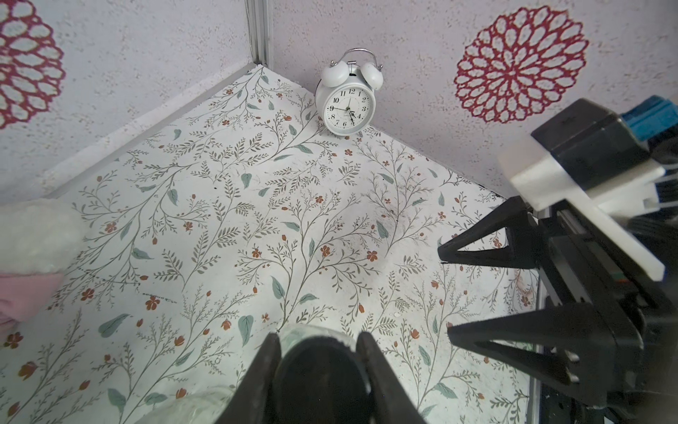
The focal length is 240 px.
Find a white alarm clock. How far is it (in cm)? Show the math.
Pixel: (349, 83)
Edges: (319, 82), (374, 98)
Apparent size = √((374 - 319)² + (98 - 82)²) = 57 px
True size ≈ 10.4 cm
Depth = focal length · true size / apparent size = 240 · 10.4 / 57 = 43.8 cm
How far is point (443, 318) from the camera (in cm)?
33.8
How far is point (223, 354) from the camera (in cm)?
28.5
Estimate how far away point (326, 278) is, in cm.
34.4
